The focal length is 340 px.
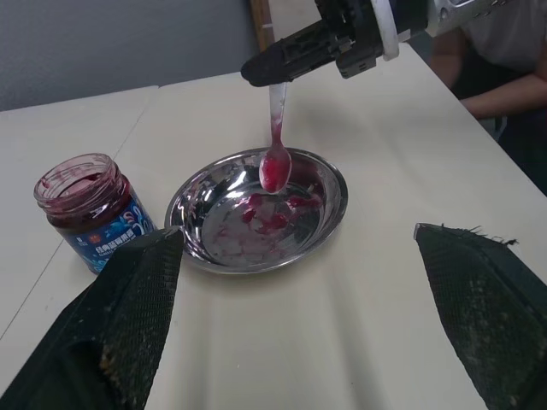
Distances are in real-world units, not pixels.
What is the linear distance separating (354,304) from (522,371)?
15.0 centimetres

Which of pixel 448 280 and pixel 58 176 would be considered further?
pixel 58 176

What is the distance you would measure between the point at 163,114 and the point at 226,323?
1.140ft

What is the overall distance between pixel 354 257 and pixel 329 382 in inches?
3.34

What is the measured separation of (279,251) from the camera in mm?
241

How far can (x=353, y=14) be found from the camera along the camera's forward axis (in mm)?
215

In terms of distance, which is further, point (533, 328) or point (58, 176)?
point (58, 176)

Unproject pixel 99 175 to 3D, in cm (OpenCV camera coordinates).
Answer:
(-11.8, -2.1, 22.5)

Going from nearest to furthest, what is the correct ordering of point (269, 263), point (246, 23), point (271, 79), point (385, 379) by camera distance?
1. point (385, 379)
2. point (269, 263)
3. point (271, 79)
4. point (246, 23)

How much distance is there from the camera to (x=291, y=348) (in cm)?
19.4

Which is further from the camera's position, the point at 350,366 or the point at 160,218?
the point at 160,218

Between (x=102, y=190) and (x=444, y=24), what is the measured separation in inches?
9.84

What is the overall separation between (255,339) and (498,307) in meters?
0.159

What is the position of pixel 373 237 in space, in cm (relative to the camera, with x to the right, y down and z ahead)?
(7.2, 2.3, 24.3)

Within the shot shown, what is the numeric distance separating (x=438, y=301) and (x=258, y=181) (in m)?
0.226

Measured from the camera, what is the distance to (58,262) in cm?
28.0

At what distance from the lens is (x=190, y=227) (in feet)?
0.877

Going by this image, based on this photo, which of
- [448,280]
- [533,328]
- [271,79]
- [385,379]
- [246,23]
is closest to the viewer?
[533,328]

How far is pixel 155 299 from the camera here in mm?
77

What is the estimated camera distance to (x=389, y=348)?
18.4cm

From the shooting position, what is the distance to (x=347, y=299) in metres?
0.211

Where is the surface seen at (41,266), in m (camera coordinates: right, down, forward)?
(-0.196, 0.051, 0.280)

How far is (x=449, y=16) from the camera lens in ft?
0.713
